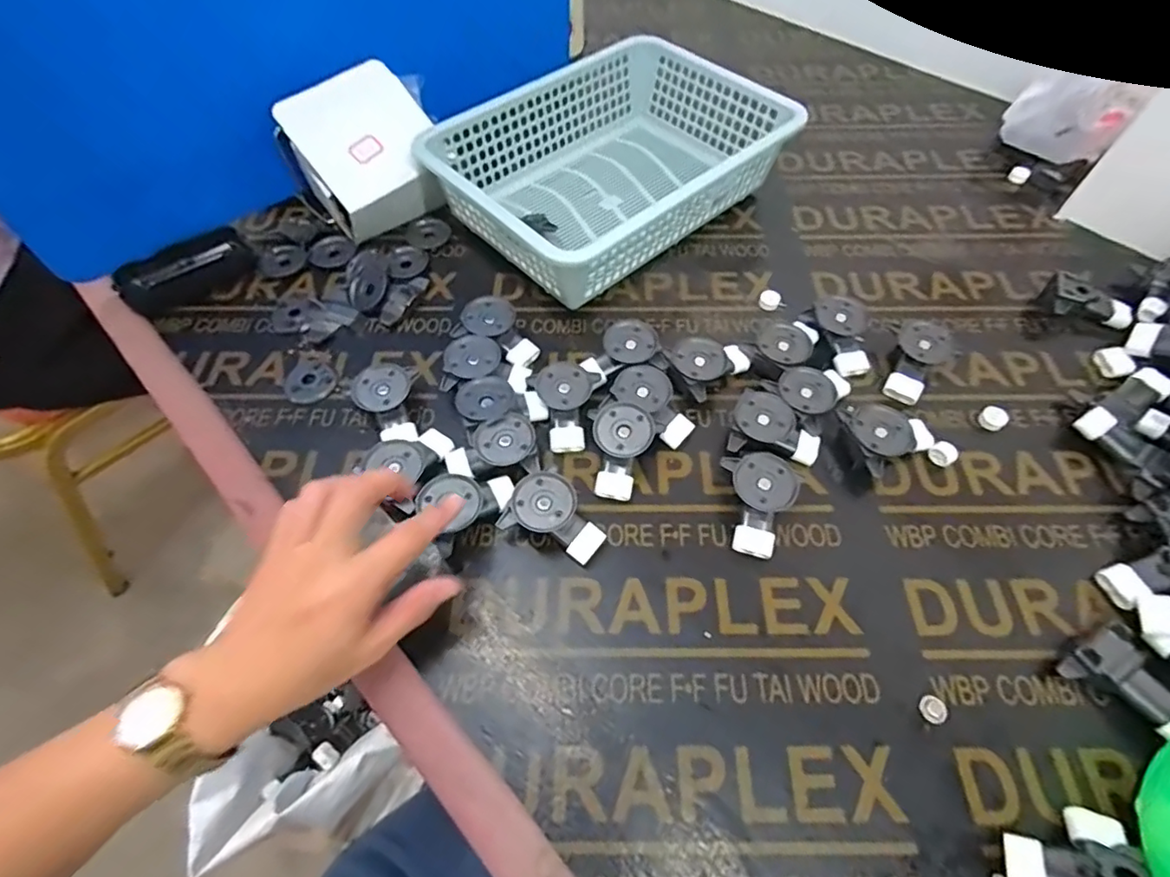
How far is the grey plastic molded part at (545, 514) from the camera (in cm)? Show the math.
Edge pixels: (511, 495), (606, 539)
Real size ≈ 7.1 cm
Size in pixels = √((606 - 511)² + (539 - 495)²) = 105 px
Focal length ≈ 550 px
Distance = focal length × real size / size in pixels = 550 × 7.1 / 105 = 37.2 cm
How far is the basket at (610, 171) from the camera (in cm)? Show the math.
Edge pixels: (479, 237), (732, 71)
Real size ≈ 29.6 cm
Size in pixels = √((732 - 479)² + (237 - 71)²) = 303 px
Distance = focal length × real size / size in pixels = 550 × 29.6 / 303 = 53.7 cm
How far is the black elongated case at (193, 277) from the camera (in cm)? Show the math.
Edge pixels: (124, 301), (250, 247)
Real size ≈ 12.7 cm
Size in pixels = √((250 - 124)² + (301 - 247)²) = 137 px
Distance = focal length × real size / size in pixels = 550 × 12.7 / 137 = 51.0 cm
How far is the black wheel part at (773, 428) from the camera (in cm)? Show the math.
Edge pixels: (731, 421), (820, 438)
Real size ≈ 6.8 cm
Size in pixels = √((820 - 731)² + (438 - 421)²) = 91 px
Distance = focal length × real size / size in pixels = 550 × 6.8 / 91 = 41.1 cm
